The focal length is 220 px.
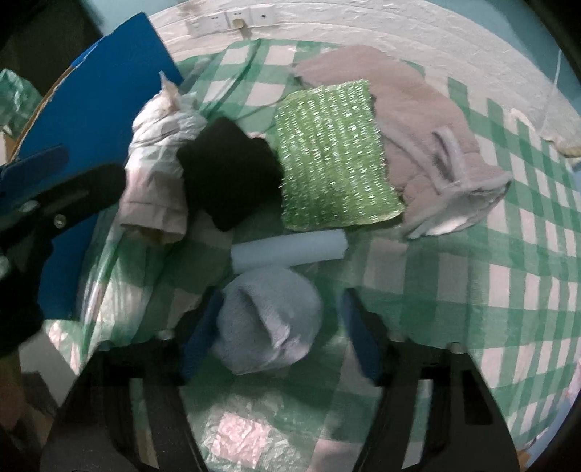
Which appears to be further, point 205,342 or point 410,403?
point 205,342

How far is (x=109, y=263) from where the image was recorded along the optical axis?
132mm

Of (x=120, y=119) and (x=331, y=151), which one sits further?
(x=120, y=119)

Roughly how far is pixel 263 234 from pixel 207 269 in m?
0.043

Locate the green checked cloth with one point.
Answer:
[508, 276]

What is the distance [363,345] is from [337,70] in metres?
0.199

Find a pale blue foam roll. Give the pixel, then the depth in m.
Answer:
(291,251), 0.130 m

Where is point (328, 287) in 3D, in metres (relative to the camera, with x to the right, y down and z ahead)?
(0.029, 0.032, 0.134)

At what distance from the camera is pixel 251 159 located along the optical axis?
0.125 metres

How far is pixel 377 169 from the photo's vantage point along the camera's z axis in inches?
4.74

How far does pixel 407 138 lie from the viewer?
11.0 centimetres

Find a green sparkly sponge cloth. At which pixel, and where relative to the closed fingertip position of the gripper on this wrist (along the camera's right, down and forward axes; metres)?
(334, 153), offset (0.032, -0.088, 0.002)

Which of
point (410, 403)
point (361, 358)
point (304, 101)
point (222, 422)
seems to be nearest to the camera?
point (410, 403)

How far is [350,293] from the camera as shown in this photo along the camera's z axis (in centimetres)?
10.7

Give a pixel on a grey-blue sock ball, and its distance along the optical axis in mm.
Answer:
(269,320), 92 mm

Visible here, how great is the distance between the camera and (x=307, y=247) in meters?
0.128

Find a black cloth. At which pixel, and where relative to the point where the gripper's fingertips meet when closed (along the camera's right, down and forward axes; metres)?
(229, 171), offset (-0.030, -0.073, -0.008)

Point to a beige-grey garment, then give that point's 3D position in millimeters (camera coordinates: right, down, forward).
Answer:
[429, 120], at (93, -73, 105)

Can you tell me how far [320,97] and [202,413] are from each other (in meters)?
0.230

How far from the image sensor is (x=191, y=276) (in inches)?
5.43

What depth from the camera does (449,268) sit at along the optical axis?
5.06 inches

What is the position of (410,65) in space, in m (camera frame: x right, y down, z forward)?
(0.142, -0.187, 0.162)

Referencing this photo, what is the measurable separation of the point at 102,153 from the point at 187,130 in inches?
4.20
